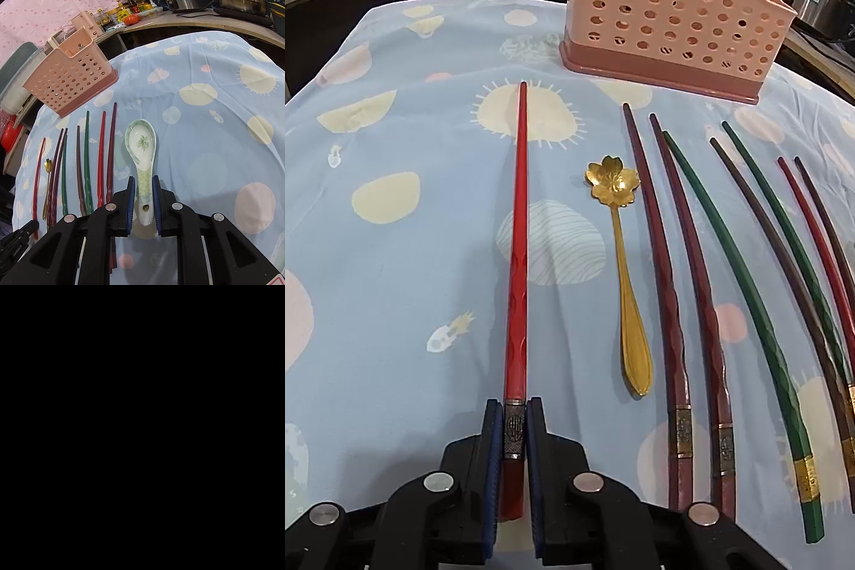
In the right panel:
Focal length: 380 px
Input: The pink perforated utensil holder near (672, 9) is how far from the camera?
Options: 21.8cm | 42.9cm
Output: 21.8cm
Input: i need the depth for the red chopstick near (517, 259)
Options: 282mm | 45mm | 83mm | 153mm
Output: 153mm
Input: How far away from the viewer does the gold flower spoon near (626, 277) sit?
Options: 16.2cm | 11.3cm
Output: 16.2cm
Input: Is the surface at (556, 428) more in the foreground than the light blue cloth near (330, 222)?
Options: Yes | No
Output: Yes
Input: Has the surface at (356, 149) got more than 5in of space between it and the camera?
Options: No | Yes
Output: Yes
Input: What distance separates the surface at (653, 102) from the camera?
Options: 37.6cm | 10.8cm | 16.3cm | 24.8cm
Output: 24.8cm
